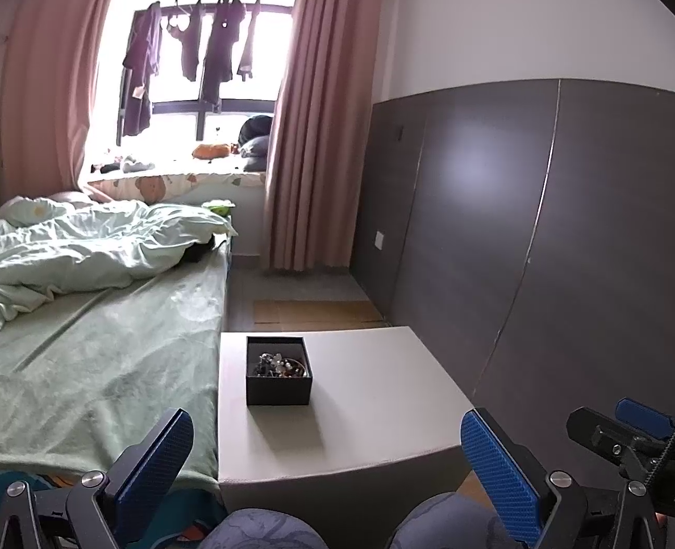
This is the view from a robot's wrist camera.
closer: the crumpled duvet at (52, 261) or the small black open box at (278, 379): the small black open box
